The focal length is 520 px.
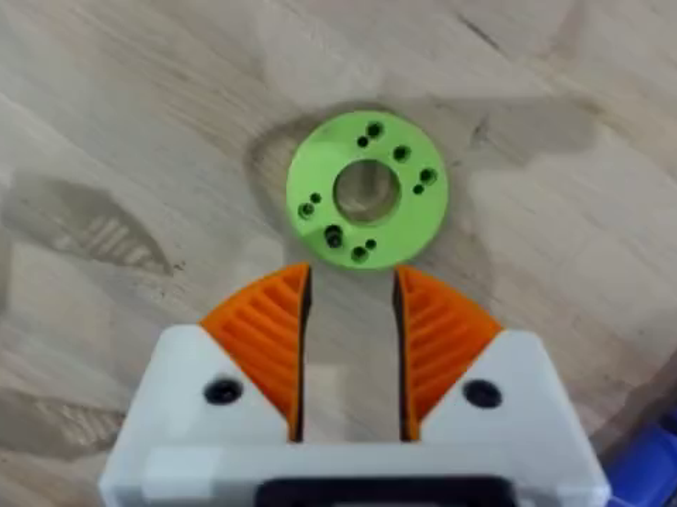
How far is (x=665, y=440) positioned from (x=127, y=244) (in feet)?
1.086

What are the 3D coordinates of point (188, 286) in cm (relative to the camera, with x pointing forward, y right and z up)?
(31.2, -9.1, -2.0)

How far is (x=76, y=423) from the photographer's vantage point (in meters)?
0.335

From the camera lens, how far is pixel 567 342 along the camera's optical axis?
0.315 meters

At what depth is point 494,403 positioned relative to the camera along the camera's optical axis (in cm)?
12.9

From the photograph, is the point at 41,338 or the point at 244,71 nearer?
the point at 244,71

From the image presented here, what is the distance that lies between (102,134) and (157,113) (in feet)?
0.114

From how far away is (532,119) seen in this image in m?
0.285

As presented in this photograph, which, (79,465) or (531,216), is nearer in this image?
(531,216)

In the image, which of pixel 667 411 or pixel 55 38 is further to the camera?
pixel 667 411

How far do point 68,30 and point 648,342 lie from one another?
38.1 centimetres

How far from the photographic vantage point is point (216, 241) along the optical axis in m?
0.305

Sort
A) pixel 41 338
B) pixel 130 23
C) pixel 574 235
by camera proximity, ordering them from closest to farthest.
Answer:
1. pixel 130 23
2. pixel 574 235
3. pixel 41 338

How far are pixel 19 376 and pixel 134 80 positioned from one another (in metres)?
0.202

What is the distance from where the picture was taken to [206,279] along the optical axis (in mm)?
311

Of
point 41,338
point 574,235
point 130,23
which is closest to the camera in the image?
point 130,23

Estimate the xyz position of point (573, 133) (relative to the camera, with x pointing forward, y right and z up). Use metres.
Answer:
(0.287, 0.131, 0.067)

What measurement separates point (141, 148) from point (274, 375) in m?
0.200

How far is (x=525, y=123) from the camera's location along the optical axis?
28.6 centimetres

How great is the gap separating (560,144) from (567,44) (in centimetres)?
5.3

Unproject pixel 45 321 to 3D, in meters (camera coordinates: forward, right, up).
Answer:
(0.320, -0.182, -0.042)

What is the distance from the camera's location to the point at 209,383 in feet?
0.446

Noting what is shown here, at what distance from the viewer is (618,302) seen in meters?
0.308
